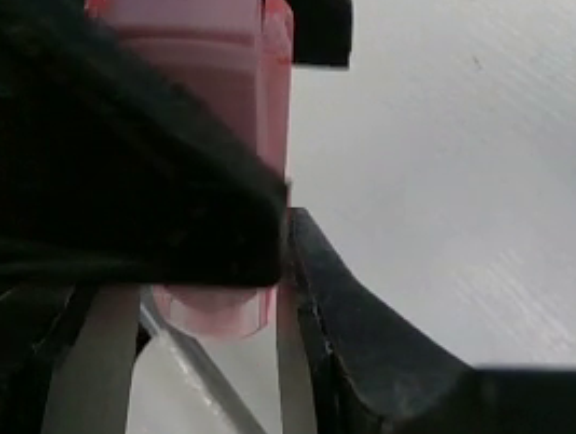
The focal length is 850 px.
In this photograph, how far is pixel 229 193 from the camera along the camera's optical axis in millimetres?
92

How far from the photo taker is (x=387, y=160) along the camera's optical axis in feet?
1.415

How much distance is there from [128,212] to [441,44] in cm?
33.6

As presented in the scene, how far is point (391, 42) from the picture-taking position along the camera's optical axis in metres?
0.424

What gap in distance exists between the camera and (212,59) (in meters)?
0.098

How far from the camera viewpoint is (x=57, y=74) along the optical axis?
0.084 m

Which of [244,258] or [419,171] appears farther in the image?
[419,171]

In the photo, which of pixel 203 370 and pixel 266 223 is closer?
pixel 266 223

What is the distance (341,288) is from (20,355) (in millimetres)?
40

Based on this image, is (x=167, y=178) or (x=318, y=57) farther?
(x=318, y=57)

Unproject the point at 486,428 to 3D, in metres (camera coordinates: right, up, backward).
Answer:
(0.008, -0.008, -0.035)

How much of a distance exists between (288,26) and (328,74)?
12.95 inches

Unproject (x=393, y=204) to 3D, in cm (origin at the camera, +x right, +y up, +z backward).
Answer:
(5.2, 0.7, -43.0)

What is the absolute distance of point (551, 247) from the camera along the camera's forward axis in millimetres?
379

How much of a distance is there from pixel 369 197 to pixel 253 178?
13.72 inches

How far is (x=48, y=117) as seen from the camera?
0.287 ft

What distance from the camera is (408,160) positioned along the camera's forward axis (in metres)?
0.423
